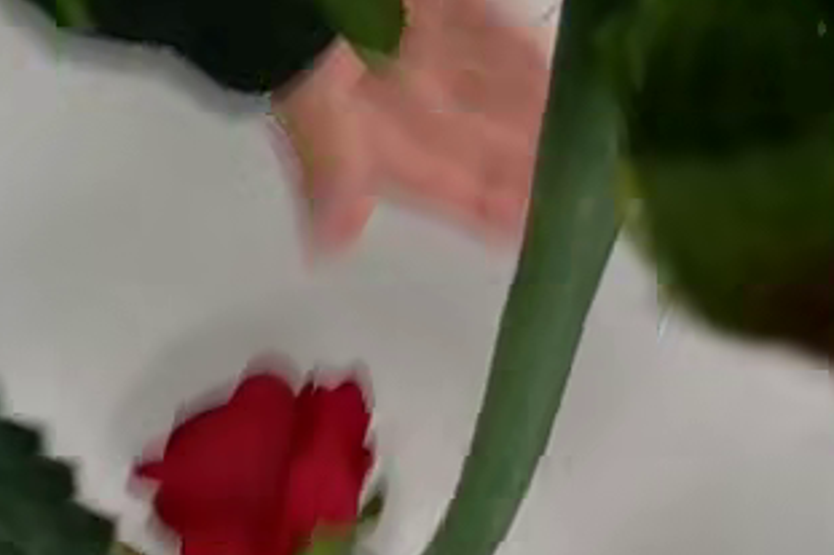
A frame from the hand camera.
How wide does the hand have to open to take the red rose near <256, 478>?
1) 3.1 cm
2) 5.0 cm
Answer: 2
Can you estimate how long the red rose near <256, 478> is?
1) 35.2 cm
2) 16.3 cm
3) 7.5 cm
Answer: 3
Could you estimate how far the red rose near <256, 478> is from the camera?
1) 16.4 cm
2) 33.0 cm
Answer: 2
